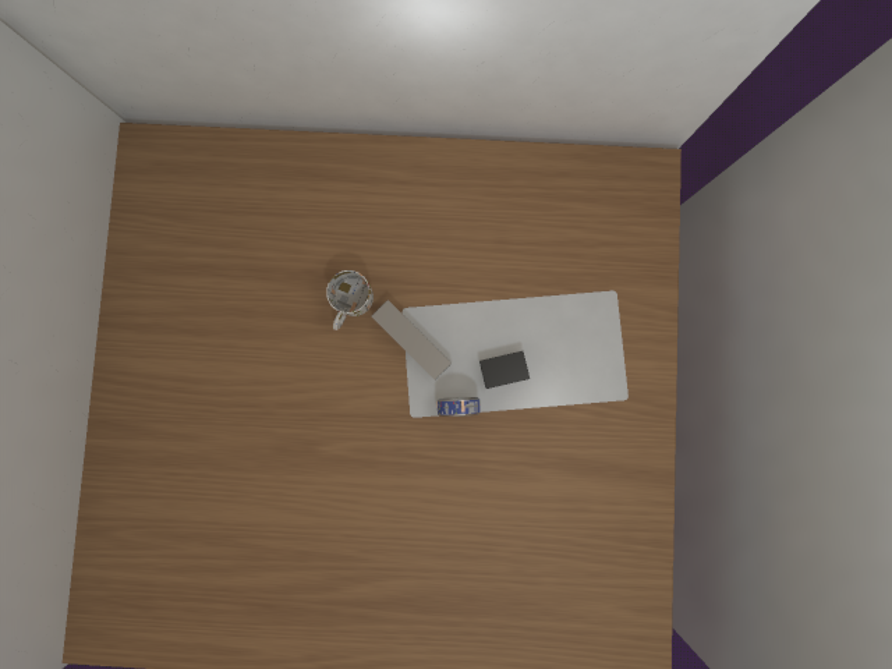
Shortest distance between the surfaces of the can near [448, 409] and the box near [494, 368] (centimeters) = 2.5
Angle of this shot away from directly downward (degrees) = 5
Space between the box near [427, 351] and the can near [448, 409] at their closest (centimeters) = 3.8
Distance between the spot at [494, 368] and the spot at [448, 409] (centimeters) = 13.1
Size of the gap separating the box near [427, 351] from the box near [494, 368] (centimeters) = 5.7
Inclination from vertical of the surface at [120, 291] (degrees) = 90
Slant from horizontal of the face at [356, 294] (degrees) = 0
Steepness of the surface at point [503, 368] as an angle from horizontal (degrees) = 0
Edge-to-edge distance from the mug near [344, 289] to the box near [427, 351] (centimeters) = 1.8
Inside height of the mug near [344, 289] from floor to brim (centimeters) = 6.5
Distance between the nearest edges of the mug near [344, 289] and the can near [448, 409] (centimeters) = 23.4
